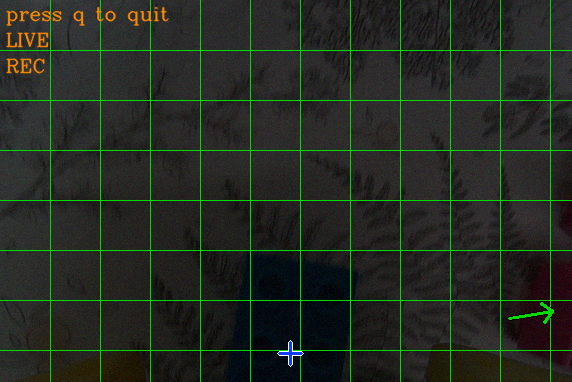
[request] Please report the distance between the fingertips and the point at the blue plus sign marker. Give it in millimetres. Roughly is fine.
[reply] 6
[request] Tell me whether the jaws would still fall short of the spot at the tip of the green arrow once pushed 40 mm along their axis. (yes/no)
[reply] No
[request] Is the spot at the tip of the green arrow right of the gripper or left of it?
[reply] right
